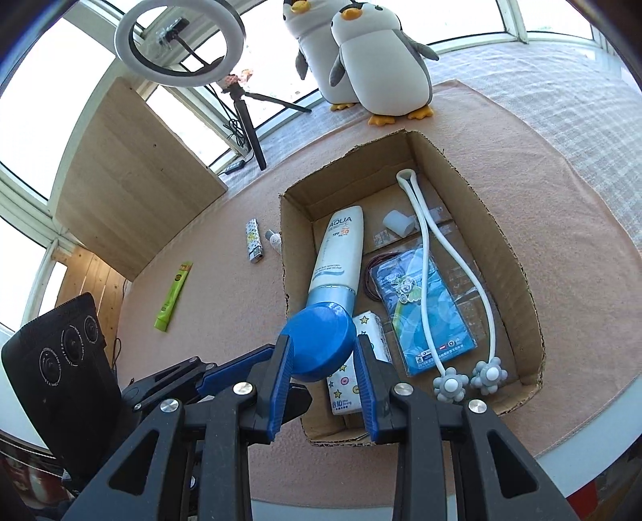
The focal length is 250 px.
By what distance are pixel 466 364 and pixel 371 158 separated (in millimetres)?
223

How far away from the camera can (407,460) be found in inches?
1.91

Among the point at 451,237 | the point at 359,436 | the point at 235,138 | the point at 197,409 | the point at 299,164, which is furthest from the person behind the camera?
the point at 235,138

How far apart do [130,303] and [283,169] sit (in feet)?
2.199

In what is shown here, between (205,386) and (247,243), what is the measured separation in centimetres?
28.3

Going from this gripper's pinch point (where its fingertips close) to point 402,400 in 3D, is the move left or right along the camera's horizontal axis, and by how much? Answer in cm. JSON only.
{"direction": "right", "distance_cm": 2.5}

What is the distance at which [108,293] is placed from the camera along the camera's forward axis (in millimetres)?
665

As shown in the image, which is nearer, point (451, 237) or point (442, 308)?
point (442, 308)

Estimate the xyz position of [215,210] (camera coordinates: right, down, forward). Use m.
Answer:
(-0.239, -0.153, 0.506)

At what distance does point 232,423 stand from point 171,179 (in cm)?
58.8

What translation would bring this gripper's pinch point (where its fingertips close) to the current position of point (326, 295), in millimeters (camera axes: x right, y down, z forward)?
(2, -23, 71)

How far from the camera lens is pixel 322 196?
28.4 cm

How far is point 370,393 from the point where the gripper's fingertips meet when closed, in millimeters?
54

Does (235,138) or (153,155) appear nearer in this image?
(153,155)

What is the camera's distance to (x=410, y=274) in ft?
0.695

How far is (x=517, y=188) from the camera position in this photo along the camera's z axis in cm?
19.2

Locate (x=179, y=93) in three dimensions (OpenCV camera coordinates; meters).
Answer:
(-0.314, -0.407, 0.360)

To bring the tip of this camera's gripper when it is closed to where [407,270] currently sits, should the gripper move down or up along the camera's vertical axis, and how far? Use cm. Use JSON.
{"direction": "up", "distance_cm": 4.4}

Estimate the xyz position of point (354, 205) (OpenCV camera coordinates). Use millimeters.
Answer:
(39, -88, 289)

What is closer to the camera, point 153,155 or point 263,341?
point 263,341

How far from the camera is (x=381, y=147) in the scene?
23.4 centimetres

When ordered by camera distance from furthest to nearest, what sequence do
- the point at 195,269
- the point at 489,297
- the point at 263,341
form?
the point at 195,269
the point at 263,341
the point at 489,297

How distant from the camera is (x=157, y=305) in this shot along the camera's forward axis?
49.8cm

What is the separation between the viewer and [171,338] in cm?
40.6

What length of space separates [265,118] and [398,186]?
0.475m

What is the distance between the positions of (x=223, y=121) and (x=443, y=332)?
23.87 inches

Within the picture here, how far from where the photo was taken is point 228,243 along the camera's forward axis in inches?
16.28
